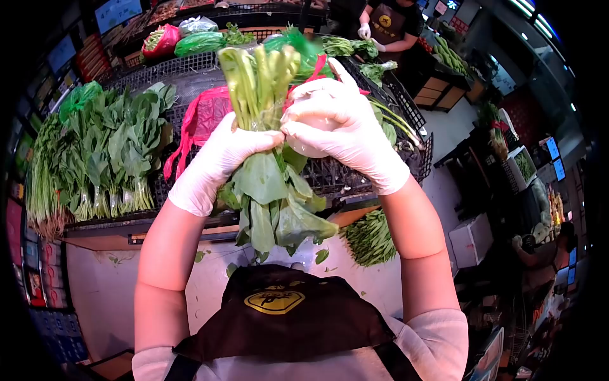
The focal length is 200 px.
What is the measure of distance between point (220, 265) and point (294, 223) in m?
1.102

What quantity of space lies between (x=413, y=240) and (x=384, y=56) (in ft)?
5.084

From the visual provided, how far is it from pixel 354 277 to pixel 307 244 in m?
0.445

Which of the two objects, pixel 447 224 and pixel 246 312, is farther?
pixel 447 224

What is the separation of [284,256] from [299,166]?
105.3 cm

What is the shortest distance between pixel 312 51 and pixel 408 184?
60.8cm

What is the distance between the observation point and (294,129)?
0.612 ft

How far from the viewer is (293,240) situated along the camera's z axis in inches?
12.28

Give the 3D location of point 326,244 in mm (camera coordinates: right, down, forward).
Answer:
(177, 387, 1354)

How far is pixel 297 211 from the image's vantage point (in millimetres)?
263

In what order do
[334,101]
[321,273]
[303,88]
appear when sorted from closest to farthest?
1. [334,101]
2. [303,88]
3. [321,273]

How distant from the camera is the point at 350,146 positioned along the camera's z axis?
182 mm

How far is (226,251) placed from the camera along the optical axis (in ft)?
3.935

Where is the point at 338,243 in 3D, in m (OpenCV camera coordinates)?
(0.273, 0.384, 1.378)

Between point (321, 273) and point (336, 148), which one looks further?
point (321, 273)

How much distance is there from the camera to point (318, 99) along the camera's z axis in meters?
0.176

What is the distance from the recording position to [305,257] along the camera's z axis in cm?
128.8

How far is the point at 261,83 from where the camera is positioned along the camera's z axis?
178mm

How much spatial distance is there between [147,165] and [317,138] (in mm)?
521

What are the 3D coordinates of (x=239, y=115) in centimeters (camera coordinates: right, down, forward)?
(-6.7, -8.1, 19.2)

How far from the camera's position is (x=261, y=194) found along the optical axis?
0.675 ft

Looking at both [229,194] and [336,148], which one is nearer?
[336,148]

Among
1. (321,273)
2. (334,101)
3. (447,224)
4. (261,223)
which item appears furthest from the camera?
(447,224)
